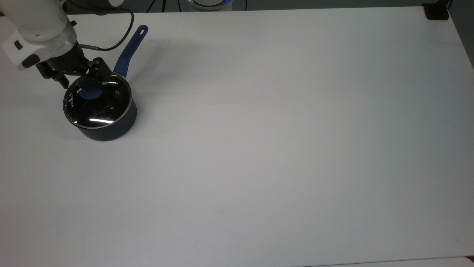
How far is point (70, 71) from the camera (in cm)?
72.9
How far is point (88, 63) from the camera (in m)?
0.716
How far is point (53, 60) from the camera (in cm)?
65.2
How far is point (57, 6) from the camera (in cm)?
57.6
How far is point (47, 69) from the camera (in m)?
0.740
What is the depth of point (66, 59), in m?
0.660
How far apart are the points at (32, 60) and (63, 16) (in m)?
0.101
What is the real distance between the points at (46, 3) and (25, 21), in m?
0.045
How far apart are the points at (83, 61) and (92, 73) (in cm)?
4.6
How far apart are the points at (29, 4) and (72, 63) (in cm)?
16.7
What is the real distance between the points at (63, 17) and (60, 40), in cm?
4.1
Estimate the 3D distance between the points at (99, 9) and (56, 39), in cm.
10.3
